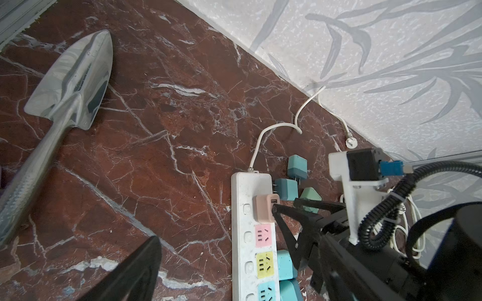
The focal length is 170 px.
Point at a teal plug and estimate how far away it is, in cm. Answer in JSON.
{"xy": [285, 185], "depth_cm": 35.5}
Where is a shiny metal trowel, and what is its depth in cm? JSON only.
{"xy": [66, 98], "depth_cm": 23.1}
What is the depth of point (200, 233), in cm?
28.0
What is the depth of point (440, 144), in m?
0.60
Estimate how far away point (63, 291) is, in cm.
19.6
